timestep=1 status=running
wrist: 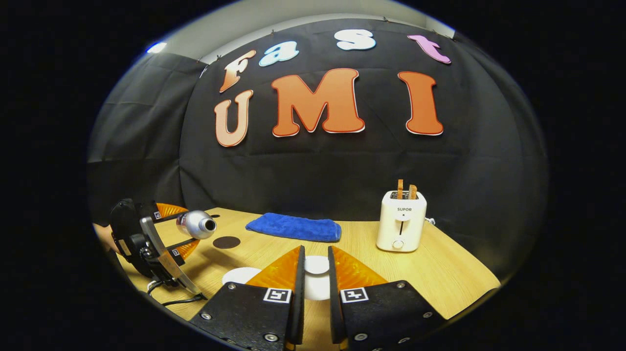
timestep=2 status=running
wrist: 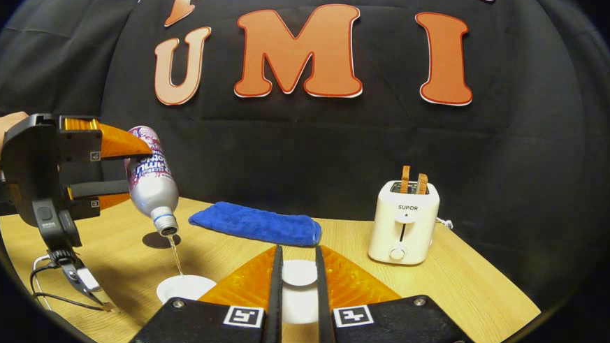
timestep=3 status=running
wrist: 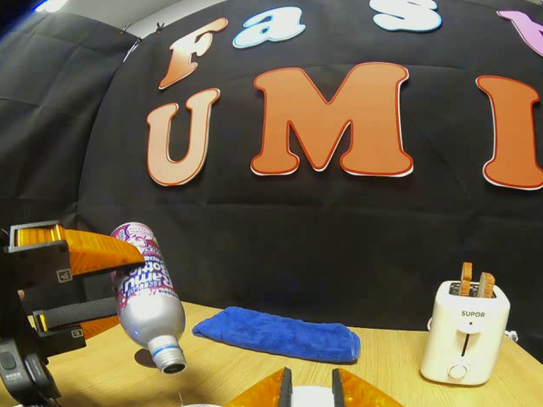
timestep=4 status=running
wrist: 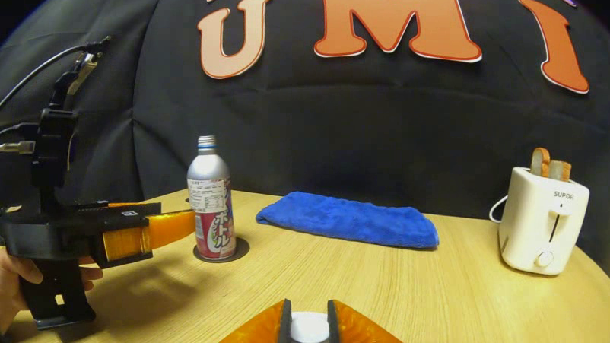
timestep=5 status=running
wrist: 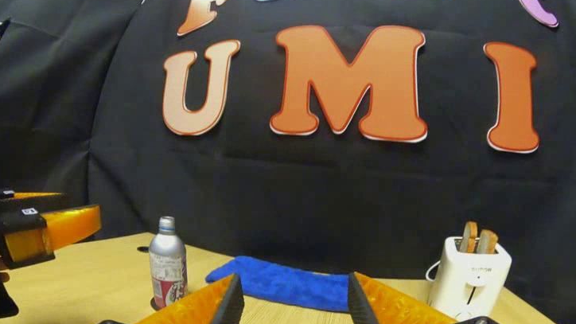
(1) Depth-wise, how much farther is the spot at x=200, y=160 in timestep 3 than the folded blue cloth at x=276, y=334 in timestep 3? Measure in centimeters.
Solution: 26
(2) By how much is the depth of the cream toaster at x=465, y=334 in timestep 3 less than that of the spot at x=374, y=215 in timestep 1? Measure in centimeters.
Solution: 31
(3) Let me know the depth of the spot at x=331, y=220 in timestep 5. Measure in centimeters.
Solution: 59
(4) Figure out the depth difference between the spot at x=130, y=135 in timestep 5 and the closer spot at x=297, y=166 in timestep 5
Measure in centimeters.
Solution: 26
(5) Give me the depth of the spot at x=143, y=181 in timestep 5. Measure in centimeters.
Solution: 83
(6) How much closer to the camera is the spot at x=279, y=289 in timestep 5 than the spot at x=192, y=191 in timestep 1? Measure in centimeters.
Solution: 41
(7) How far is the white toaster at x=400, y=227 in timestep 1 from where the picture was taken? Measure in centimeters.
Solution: 32
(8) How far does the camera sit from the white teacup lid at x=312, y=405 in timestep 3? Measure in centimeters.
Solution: 9
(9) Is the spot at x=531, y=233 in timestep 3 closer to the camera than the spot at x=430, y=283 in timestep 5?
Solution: Yes.
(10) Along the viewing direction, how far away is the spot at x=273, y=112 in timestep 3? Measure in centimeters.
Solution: 67
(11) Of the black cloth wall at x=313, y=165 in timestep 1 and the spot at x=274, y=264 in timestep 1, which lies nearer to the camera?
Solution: spot at x=274, y=264 in timestep 1
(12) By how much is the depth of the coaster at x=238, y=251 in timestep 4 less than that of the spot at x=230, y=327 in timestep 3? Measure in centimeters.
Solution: 18
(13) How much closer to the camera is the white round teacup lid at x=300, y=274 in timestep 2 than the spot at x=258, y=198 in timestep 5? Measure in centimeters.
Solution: 53
